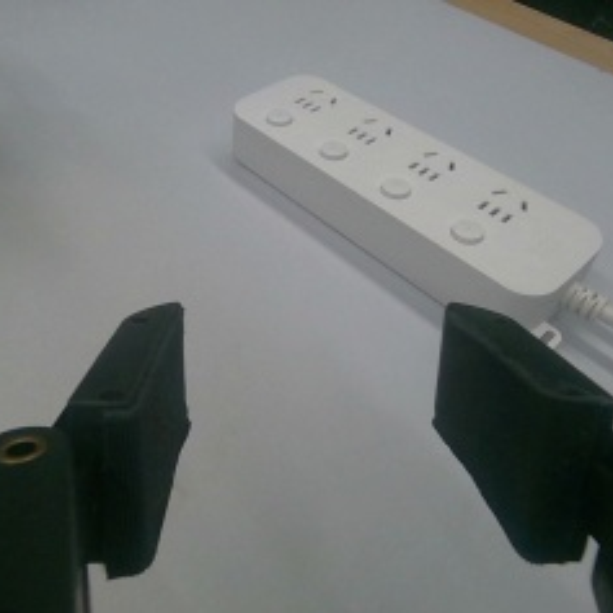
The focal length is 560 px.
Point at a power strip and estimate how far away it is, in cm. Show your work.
Location: (412, 195)
Edge pixels: (234, 111), (567, 289)
Apparent size = √((567 - 234)² + (289 - 111)²) = 378 px
Real size ≈ 19.3 cm
Distance = focal length · real size / apparent size = 560 · 19.3 / 378 = 28.6 cm
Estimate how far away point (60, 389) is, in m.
0.234
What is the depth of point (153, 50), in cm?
43.3
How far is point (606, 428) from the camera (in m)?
0.071
